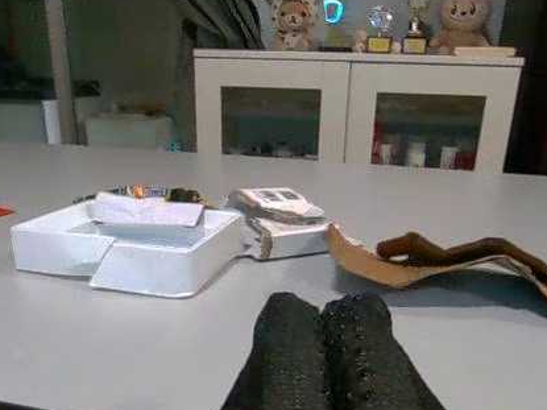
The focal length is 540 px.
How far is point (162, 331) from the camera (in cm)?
32.5
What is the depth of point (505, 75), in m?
1.152
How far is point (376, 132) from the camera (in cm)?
126.3
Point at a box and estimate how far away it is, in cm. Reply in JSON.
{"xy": [169, 263], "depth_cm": 35.9}
